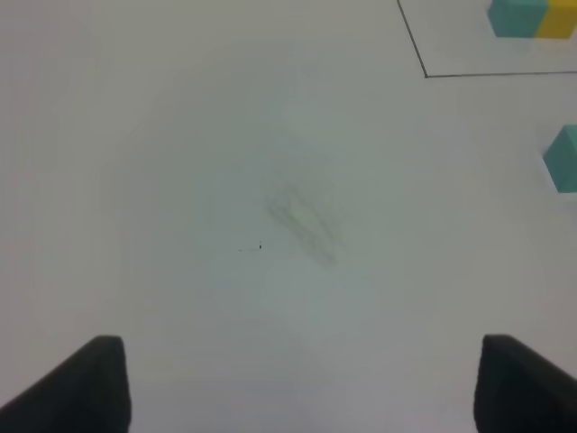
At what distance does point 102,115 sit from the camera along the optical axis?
472mm

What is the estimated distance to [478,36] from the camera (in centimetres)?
55.9

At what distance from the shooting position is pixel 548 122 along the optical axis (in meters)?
0.495

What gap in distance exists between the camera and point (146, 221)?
41.2 centimetres

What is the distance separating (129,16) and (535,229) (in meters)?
0.423

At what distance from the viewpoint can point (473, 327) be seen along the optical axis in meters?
0.377

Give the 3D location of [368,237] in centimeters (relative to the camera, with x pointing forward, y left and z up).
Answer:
(41.4, -6.1, -1.8)

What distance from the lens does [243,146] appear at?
0.459 metres

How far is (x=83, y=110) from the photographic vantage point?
1.553ft

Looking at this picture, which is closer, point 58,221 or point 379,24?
point 58,221

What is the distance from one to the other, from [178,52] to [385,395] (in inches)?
14.12

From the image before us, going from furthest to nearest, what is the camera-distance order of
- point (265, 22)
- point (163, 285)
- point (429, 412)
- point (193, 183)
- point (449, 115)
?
point (265, 22) → point (449, 115) → point (193, 183) → point (163, 285) → point (429, 412)

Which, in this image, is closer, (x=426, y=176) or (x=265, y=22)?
(x=426, y=176)

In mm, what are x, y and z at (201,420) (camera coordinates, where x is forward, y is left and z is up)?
(333, 52, -125)

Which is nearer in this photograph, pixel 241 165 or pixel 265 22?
pixel 241 165

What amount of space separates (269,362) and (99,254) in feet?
0.474

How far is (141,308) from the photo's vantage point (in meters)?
0.373

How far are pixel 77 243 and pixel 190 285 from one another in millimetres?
90

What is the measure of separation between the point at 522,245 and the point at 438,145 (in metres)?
0.110

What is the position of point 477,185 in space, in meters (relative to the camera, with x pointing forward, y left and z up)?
(0.449, -0.155, 0.023)

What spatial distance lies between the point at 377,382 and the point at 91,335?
0.614ft

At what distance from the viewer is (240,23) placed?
21.69 inches

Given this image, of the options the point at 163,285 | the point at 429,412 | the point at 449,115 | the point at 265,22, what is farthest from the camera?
the point at 265,22
